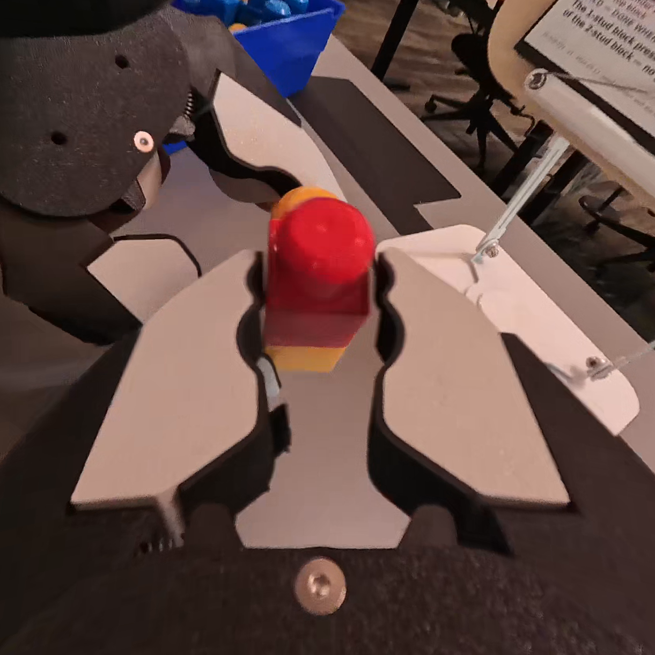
The camera sees the blue bin at column 284, row 53 at a depth of 0.394 m.
Along the camera's viewing axis, the spot at column 44, row 156 is 0.108 m out.
The dark mat at column 363, row 146 is at a depth of 0.481 m.
